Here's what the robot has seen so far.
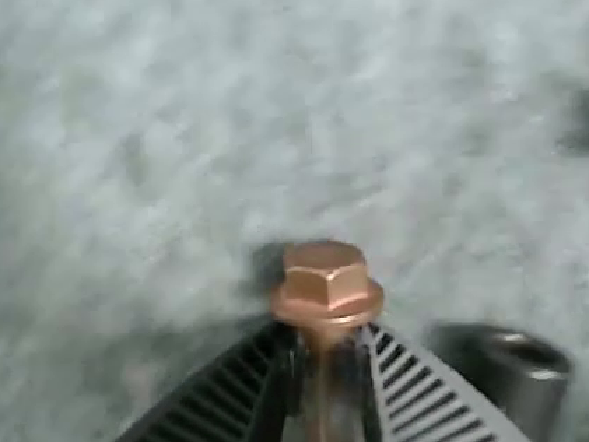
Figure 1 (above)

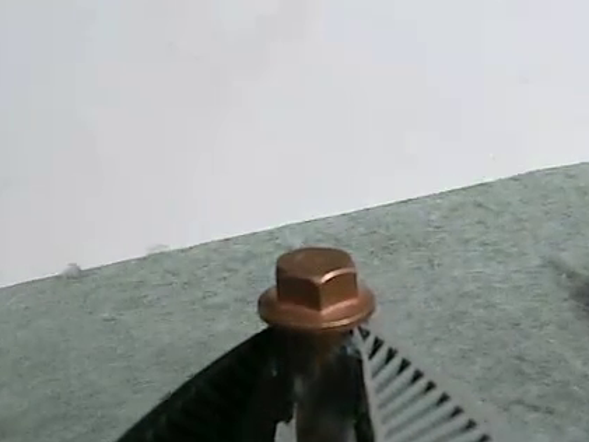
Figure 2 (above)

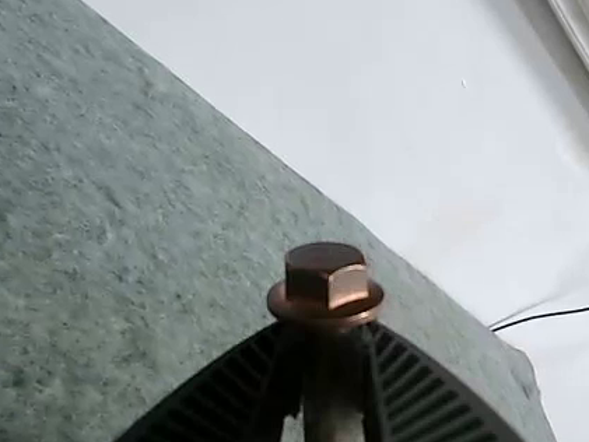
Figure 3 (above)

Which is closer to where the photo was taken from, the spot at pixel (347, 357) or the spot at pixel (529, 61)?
spot at pixel (347, 357)

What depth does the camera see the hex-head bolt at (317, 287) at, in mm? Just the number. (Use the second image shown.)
108

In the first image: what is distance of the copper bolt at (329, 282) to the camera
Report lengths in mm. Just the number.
105

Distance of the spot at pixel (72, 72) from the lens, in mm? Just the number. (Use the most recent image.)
375

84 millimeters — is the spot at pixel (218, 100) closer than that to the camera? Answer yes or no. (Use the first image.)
No

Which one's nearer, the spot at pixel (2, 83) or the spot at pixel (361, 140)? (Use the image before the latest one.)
spot at pixel (2, 83)

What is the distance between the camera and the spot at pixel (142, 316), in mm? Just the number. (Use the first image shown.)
124

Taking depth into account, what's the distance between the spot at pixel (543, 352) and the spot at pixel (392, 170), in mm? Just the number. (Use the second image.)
218

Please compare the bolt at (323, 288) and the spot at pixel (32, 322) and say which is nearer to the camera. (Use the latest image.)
bolt at (323, 288)

